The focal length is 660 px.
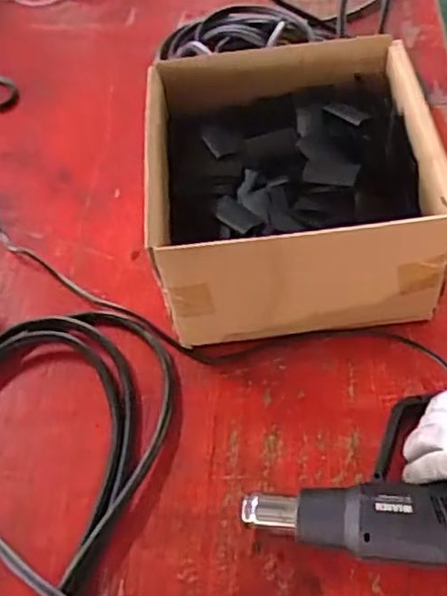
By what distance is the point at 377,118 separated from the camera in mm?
784

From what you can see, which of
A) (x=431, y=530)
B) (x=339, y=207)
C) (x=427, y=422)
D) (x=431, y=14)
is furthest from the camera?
(x=431, y=14)

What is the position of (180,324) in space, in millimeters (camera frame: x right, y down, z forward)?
(-46, 30, 734)

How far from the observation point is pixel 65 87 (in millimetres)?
1134

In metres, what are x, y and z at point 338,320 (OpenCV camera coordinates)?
(0.132, 0.026, 0.751)

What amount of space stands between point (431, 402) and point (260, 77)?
449mm

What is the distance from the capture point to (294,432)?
2.341ft

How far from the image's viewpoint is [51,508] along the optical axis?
2.277 feet

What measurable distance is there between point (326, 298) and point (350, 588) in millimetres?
283

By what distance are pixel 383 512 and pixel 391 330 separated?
25.2 centimetres

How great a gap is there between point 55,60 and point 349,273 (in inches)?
29.15

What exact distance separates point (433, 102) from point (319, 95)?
0.251m

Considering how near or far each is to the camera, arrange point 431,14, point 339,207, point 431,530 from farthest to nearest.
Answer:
point 431,14 → point 339,207 → point 431,530

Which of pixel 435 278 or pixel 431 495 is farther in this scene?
pixel 435 278

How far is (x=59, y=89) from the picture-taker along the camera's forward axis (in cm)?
112.3

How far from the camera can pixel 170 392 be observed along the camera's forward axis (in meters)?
0.746

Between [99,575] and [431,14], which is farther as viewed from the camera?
[431,14]

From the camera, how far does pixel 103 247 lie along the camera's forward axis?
0.882 meters

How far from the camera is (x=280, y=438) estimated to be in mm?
712

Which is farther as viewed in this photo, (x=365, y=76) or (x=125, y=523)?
(x=365, y=76)

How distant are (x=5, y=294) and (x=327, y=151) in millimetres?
438

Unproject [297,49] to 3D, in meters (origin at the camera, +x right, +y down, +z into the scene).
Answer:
(0.090, -0.299, 0.798)

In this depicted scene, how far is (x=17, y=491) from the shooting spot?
2.309 feet
